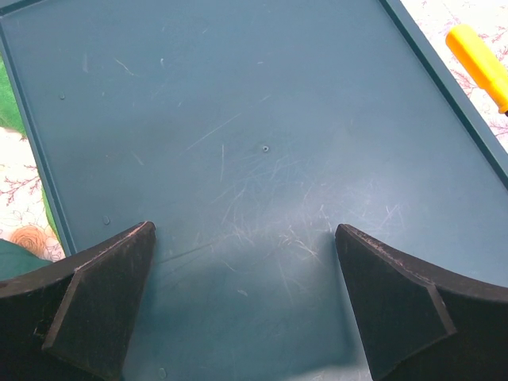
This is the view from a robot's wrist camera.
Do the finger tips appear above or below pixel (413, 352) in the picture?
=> above
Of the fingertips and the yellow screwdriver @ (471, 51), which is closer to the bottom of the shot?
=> the fingertips
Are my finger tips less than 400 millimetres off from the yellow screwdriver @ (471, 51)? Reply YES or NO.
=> YES
